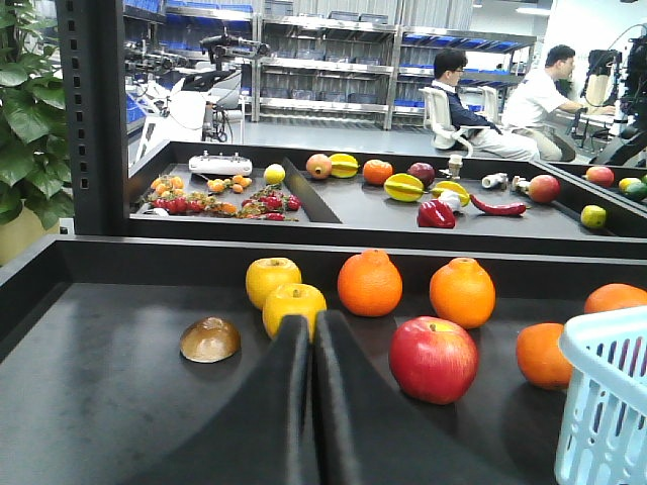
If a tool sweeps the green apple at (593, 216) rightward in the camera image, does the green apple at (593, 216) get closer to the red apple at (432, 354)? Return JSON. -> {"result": "no"}
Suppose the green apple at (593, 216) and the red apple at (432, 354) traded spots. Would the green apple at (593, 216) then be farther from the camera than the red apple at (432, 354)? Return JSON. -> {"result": "no"}
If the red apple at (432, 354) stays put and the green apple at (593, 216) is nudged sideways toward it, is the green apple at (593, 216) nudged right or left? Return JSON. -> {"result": "left"}
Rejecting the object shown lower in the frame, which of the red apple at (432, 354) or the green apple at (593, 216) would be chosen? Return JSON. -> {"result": "the green apple"}
